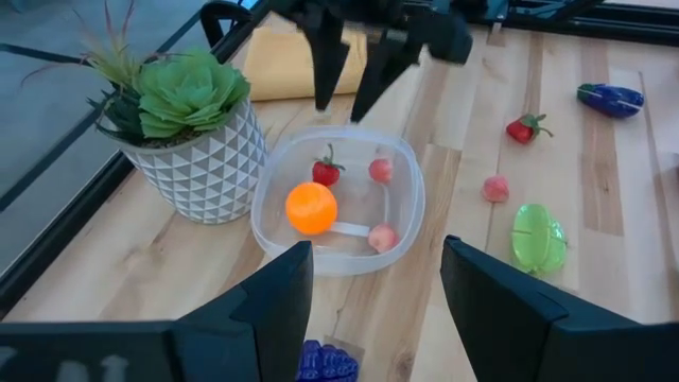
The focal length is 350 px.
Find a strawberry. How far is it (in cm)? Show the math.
Position in the image: (326, 169)
Edges: (318, 159), (339, 175)
Span in the image = sqrt((339 - 318)^2 + (175 - 159)^2) = 26 px
True span: about 3.0 cm
Depth = focal length * true span / span in the image = 350 * 3.0 / 26 = 40.4 cm
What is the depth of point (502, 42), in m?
0.556
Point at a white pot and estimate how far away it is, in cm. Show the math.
Position in the image: (204, 171)
Edges: (157, 188), (266, 150)
Span in the image = sqrt((266 - 157)^2 + (188 - 150)^2) = 115 px
True span: about 11.5 cm
Depth = focal length * true span / span in the image = 350 * 11.5 / 115 = 35.0 cm
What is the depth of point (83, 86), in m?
2.156
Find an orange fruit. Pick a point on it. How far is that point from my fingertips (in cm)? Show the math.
Where the fingertips would meet: at (374, 254), depth: about 11.0 cm
Orange fruit: at (310, 202), depth: about 34.4 cm
Forward = object depth - fingertip depth = 34.4 - 11.0 = 23.4 cm
Right of the fingertips: about -4.2 cm
Down from the fingertips: about -1.1 cm
Total distance = sqrt(forward^2 + right^2 + down^2) = sqrt(23.4^2 + (-4.2)^2 + (-1.1)^2) = 23.8 cm
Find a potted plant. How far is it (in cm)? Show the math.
Position in the image: (183, 126)
Edges: (126, 156), (221, 65)
Span in the image = sqrt((221 - 126)^2 + (156 - 65)^2) = 132 px
True span: about 12.0 cm
Depth = focal length * true span / span in the image = 350 * 12.0 / 132 = 31.8 cm
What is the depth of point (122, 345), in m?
0.036
